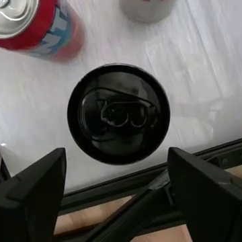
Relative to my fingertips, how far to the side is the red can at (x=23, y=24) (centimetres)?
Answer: 6.3 left
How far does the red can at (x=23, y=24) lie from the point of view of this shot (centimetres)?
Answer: 14.9
